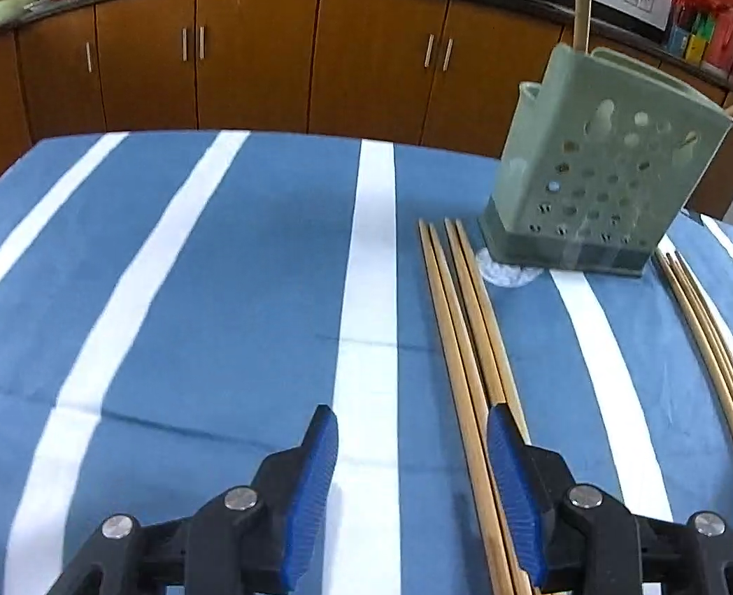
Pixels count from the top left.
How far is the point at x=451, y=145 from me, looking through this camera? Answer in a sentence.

It's about 134.9 cm away.

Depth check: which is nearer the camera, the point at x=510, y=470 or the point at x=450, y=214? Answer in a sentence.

That would be the point at x=510, y=470.

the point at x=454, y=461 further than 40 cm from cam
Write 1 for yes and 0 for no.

0

